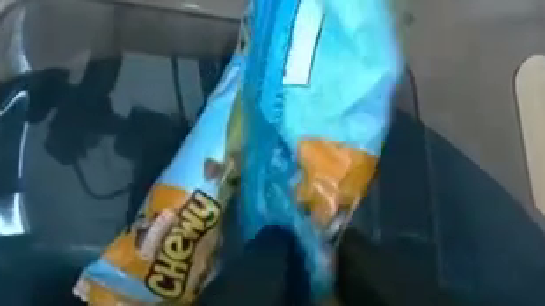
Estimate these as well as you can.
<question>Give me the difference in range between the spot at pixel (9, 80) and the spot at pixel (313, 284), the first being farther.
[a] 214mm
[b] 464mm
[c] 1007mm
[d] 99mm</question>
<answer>d</answer>
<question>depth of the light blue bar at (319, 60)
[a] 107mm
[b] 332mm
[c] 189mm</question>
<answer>a</answer>
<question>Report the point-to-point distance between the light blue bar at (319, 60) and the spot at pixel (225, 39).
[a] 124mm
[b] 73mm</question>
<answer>a</answer>
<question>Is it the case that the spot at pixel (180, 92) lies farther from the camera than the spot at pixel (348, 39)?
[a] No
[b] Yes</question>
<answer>b</answer>
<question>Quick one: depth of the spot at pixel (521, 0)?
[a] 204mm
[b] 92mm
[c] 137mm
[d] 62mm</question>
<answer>a</answer>
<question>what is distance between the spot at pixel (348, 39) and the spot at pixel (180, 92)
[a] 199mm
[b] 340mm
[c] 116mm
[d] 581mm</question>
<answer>c</answer>
